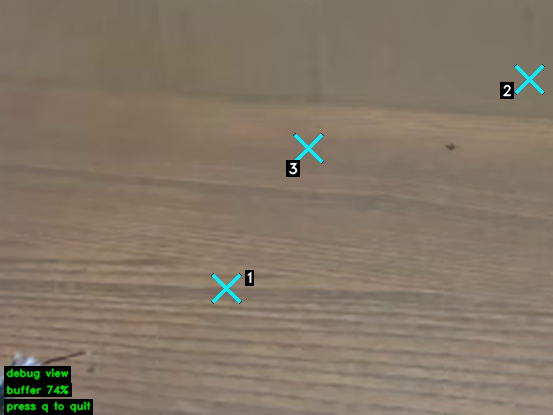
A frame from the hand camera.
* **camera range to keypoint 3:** 22.6 in.
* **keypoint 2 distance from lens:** 22.8 in.
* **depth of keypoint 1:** 16.8 in.
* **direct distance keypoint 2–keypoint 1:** 12.7 in.
